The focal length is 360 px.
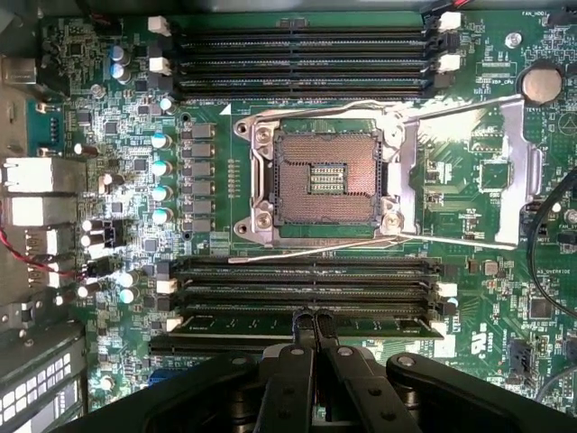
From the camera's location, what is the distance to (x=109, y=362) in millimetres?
209

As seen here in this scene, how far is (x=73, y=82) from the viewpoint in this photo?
0.20m

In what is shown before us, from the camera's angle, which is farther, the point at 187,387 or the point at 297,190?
the point at 297,190

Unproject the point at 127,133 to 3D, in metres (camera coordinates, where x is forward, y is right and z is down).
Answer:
(0.199, -0.091, -0.049)

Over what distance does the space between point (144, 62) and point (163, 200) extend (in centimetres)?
7.8

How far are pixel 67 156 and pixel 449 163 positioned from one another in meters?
0.21

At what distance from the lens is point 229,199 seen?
0.20m

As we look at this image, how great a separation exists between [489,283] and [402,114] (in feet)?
0.35

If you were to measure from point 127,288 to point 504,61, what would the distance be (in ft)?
0.79

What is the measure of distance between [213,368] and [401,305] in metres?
0.13

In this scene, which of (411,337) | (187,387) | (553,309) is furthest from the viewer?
(553,309)

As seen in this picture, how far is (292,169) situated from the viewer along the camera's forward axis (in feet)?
0.64

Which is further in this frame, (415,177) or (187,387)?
(415,177)

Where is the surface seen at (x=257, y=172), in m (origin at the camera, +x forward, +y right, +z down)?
(0.196, -0.017, -0.026)

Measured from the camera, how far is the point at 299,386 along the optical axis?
3.30 inches

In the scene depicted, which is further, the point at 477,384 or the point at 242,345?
the point at 242,345

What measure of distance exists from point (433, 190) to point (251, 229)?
0.337ft

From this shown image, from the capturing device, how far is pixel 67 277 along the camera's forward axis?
0.646 ft

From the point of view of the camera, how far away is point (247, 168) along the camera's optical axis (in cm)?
19.7

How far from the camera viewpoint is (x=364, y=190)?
19.4 centimetres

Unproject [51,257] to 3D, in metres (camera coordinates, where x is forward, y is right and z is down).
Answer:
(0.193, -0.129, 0.020)

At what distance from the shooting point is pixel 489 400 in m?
0.07

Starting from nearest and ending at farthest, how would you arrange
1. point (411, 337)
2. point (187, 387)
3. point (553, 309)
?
point (187, 387), point (411, 337), point (553, 309)
